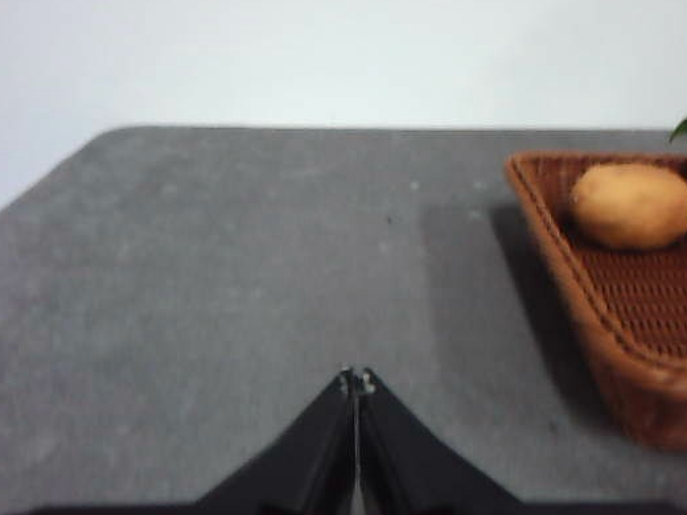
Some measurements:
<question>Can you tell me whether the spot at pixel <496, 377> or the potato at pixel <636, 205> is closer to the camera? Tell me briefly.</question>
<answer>The spot at pixel <496, 377>, I think.</answer>
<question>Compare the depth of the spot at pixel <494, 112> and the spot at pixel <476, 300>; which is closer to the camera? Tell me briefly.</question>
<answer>The spot at pixel <476, 300>, by the look of it.</answer>
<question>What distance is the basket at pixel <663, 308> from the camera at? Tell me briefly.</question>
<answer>Around 0.367 m.</answer>
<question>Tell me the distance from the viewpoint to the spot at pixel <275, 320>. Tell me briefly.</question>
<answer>0.371 m from the camera.</answer>
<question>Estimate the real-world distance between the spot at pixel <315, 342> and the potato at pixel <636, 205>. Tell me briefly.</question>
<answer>Around 0.234 m.</answer>
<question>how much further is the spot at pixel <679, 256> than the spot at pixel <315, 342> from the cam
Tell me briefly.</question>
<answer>Just about 0.071 m.</answer>
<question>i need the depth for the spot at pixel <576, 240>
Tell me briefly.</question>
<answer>The depth is 0.446 m.</answer>
